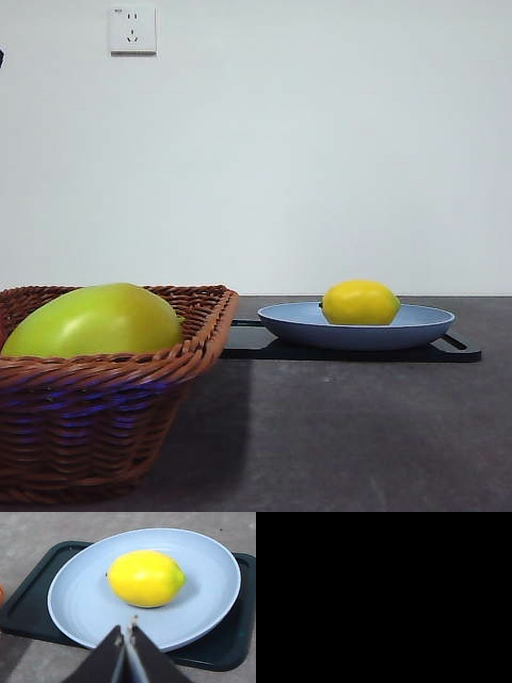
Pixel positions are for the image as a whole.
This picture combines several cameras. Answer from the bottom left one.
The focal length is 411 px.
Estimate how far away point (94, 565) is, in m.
0.48
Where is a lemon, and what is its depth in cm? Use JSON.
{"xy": [145, 578], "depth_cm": 38.4}
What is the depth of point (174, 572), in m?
0.39
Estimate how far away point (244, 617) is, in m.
0.39
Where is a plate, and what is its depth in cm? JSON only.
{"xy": [210, 568], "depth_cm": 44.1}
